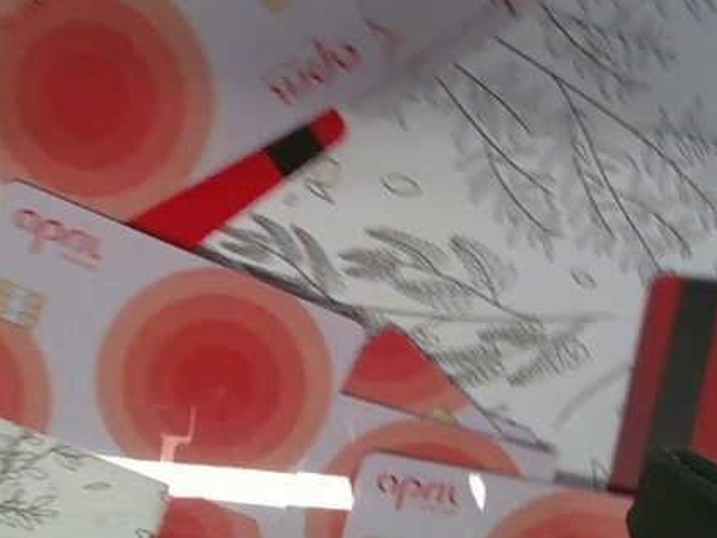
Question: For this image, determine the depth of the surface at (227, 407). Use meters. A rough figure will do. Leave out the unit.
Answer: 0.17

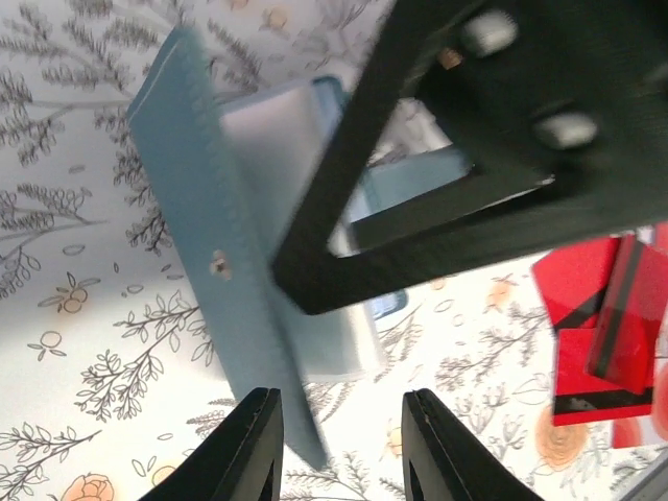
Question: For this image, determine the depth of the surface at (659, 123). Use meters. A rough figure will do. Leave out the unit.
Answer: 0.07

